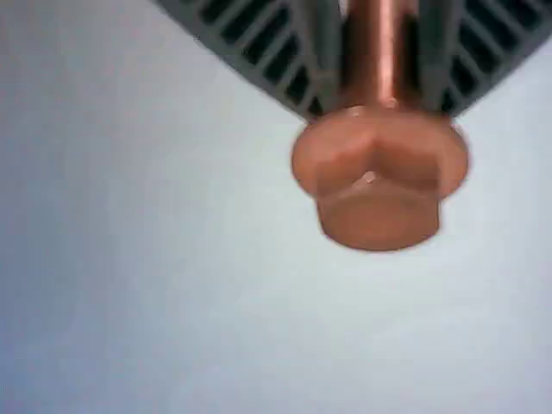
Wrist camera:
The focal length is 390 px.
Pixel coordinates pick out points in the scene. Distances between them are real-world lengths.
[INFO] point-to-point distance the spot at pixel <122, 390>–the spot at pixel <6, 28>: 28.7 centimetres.
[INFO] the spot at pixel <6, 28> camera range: 28.7 centimetres.
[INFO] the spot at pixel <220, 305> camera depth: 30.1 centimetres.
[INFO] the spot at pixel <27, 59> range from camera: 28.9 centimetres.
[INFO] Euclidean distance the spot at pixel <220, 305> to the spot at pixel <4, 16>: 27.0 centimetres.
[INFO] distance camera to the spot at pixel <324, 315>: 30.4 centimetres.
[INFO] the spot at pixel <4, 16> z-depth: 28.6 centimetres.
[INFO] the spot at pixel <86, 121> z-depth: 29.2 centimetres.
